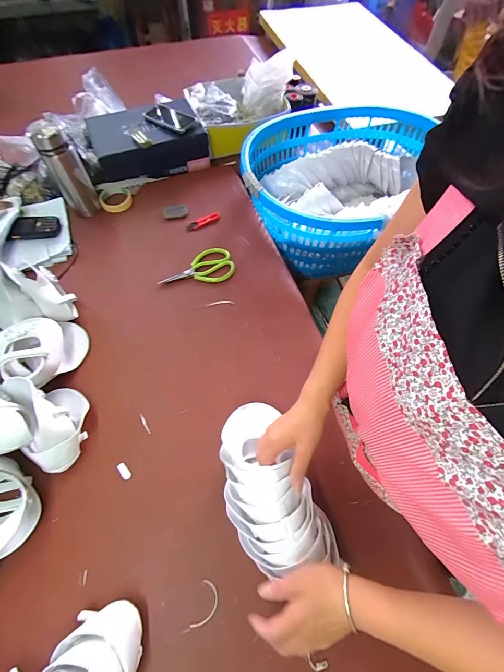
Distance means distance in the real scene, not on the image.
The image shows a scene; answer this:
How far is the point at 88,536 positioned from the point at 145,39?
8.504 feet

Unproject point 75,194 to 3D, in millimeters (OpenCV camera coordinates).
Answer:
(-476, -380, 838)

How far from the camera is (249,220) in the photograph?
857 millimetres

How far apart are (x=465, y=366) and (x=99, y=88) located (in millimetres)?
1245

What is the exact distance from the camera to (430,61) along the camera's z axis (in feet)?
6.513

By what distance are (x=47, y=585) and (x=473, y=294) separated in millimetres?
691

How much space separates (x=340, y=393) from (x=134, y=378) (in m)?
0.431

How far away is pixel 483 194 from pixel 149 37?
8.358ft

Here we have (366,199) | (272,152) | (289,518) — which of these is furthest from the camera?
(366,199)

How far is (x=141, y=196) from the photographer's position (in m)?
0.909

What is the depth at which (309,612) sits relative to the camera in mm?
371

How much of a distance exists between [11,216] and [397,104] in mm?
2459

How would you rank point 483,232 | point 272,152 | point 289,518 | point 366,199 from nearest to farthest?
point 483,232 < point 289,518 < point 272,152 < point 366,199

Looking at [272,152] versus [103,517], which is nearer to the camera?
[103,517]

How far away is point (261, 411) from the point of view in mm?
582

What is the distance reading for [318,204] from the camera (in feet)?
2.795

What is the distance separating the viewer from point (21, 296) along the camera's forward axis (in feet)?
2.194

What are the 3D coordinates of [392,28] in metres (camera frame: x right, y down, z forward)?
(0.818, -1.789, 1.807)

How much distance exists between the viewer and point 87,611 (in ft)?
1.518

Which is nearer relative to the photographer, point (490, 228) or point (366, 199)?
point (490, 228)

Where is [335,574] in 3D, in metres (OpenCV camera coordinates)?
(0.104, 0.298, 0.387)

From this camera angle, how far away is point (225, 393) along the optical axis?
0.653 m
